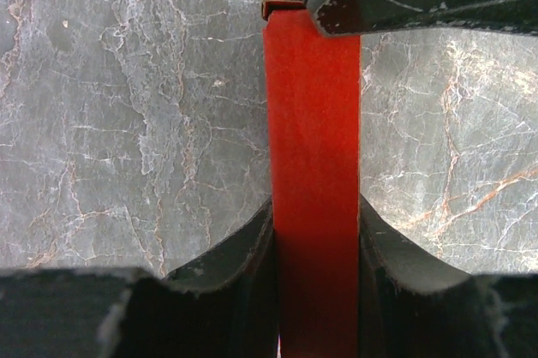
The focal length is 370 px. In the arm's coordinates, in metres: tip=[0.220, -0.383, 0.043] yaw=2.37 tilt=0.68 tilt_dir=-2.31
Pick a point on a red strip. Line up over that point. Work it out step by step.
Red strip: pixel (312, 62)
Where the gripper would land: (317, 199)
Gap right in the picture ≈ 0.001 m
Gap up in the picture ≈ 0.052 m
Picture right, in the arm's axes = (cos(yaw), sin(yaw)) = (cos(2.37), sin(2.37)) = (-0.717, 0.697)
Picture up, in the arm's axes = (-sin(yaw), cos(yaw)) = (-0.697, -0.717)
Move = gap right × picture right + gap up × picture up = 0.001 × (-0.717, 0.697) + 0.052 × (-0.697, -0.717) = (-0.037, -0.037) m
Target = tip + move = (0.220, -0.383) + (-0.037, -0.037) = (0.183, -0.420) m
Length of the move = √((-0.037)² + (-0.037)²) = 0.052 m
Lined up to begin with (within 0.02 m)? 0.052 ≥ 0.02, so no
